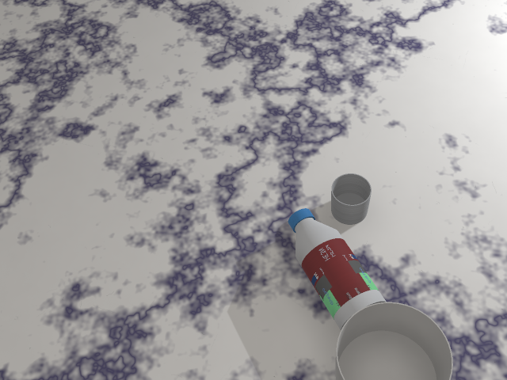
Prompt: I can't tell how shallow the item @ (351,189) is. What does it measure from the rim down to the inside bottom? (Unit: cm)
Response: 3.9 centimetres

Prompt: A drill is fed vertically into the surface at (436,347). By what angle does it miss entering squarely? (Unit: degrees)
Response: 88°

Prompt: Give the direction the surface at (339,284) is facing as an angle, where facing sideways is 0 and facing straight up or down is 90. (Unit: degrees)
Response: 67°

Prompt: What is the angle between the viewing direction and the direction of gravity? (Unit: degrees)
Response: 36°

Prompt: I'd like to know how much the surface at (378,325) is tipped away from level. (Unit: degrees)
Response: 87°

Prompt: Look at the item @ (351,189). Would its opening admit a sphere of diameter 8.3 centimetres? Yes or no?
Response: no

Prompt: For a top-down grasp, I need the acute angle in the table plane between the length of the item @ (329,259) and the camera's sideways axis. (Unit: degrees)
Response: 64°

